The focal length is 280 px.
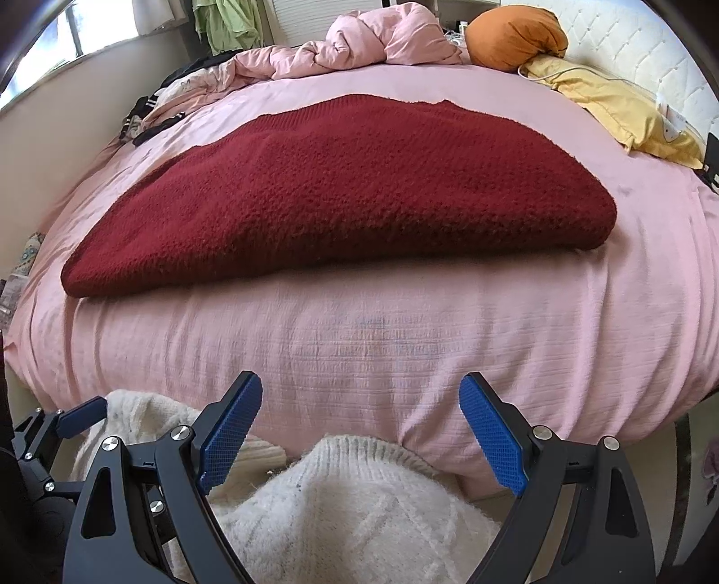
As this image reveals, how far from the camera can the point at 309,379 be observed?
146 millimetres

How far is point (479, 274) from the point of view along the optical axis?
6.06 inches

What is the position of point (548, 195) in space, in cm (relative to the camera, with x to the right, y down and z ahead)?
(13.0, -7.2, 14.4)

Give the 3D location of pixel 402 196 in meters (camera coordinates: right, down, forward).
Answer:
(0.027, -0.063, 0.156)

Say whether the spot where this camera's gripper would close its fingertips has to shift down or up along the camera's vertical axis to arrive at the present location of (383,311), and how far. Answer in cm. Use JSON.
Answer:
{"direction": "up", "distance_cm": 3.1}

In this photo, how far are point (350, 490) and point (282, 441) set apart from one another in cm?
5.5

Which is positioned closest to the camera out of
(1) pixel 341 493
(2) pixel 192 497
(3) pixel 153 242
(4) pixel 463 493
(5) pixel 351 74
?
(2) pixel 192 497

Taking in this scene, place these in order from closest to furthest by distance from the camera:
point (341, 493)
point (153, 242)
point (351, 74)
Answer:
point (341, 493) → point (153, 242) → point (351, 74)

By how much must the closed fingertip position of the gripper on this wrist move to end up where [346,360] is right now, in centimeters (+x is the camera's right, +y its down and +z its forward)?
(-0.7, -0.4, 1.6)

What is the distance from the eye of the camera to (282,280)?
17.1 cm

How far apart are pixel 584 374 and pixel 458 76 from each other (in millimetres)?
700

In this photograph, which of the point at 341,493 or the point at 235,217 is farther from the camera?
the point at 235,217

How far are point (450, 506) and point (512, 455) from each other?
74mm

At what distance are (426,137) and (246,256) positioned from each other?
180 mm

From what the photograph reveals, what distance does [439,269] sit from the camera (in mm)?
160

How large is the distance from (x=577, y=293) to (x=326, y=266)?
16.3cm

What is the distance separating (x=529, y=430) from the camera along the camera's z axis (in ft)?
0.215

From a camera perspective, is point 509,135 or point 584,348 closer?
point 584,348

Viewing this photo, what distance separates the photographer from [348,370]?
0.473 ft

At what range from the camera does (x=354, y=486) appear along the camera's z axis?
0.111m

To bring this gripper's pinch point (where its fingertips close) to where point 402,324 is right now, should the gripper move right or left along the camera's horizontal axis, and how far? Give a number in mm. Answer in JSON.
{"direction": "right", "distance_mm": 23}

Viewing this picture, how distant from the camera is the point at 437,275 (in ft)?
0.518

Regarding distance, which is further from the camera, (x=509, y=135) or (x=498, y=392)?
(x=509, y=135)

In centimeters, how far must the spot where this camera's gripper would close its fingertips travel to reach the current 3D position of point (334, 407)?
2.8

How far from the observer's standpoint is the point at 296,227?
15.4 centimetres

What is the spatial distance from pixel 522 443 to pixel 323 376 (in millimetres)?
107

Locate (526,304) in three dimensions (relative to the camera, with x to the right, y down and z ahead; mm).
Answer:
(99, 2, 140)
